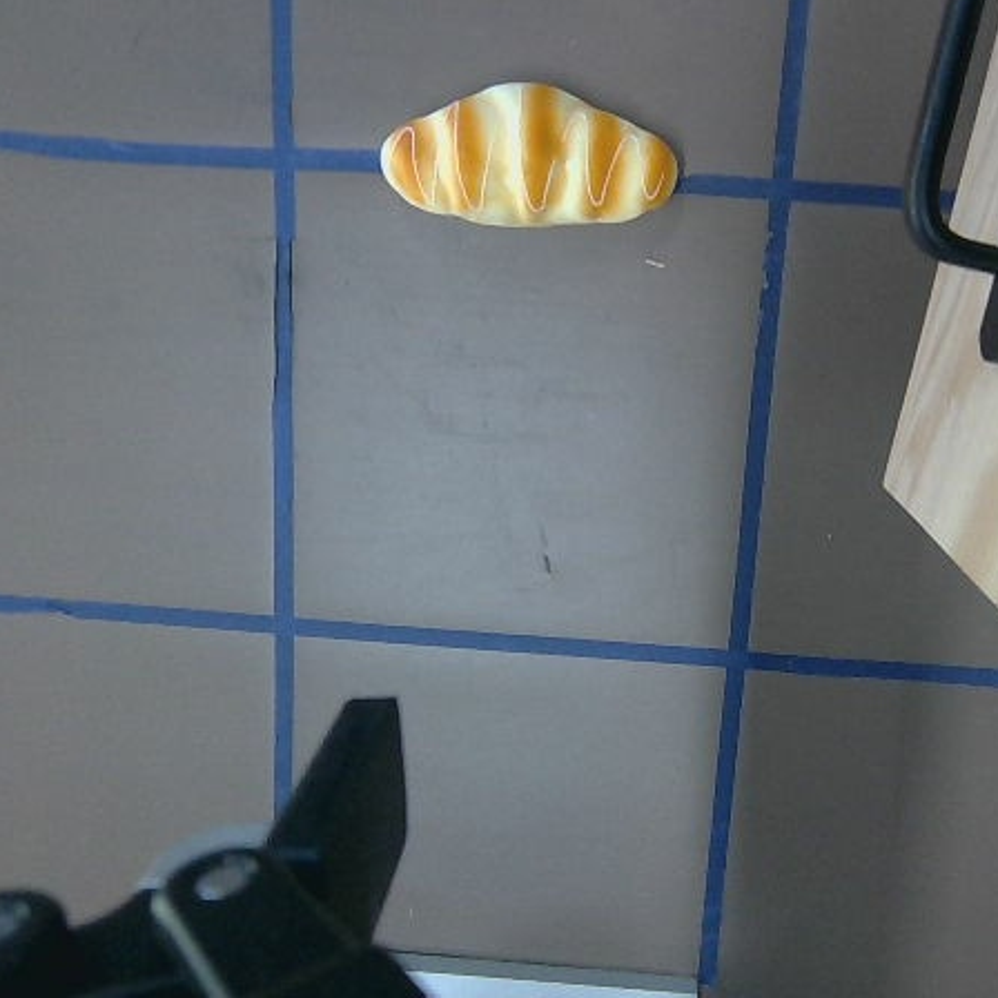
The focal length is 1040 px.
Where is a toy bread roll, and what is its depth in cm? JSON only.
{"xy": [531, 152], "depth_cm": 44.5}
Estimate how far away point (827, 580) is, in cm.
51.3
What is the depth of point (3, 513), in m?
0.521
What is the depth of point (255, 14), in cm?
46.8
